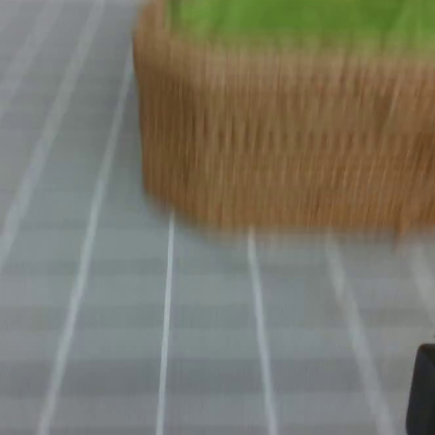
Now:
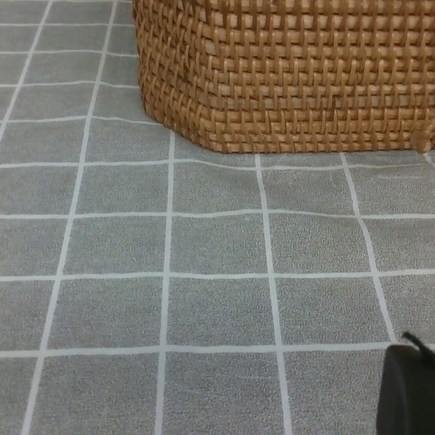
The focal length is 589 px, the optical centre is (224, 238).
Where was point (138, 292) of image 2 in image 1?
[138, 344]
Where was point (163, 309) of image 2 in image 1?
[161, 361]
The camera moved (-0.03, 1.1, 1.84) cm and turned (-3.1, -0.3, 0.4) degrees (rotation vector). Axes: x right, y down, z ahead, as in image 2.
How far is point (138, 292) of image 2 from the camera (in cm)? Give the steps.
Same point in image 1: (138, 344)
Lens distortion: small
Without the rotation = (138, 344) rotated by (3.1, 0.3, -0.4) degrees = (142, 312)
Parallax in y = 312 − 292 = 20 px
Pixels from centre = 312 − 238 = 74 px
Depth = (focal length × move down − pixels from centre × move ahead) / parallax = (589 × 1.1 − 74 × 1.84) / 20 = (647.9 − 136.16) / 20 = 511.74 / 20 = 25.6 cm
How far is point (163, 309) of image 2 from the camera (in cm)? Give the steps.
Same point in image 1: (161, 361)
Lens distortion: small
Without the rotation = (161, 361) rotated by (3.1, 0.3, -0.4) degrees = (165, 328)
Parallax in y = 328 − 309 = 19 px
Pixels from centre = 328 − 238 = 90 px
Depth = (focal length × move down − pixels from centre × move ahead) / parallax = (589 × 1.1 − 90 × 1.84) / 19 = (647.9 − 165.6) / 19 = 482.3 / 19 = 25.4 cm
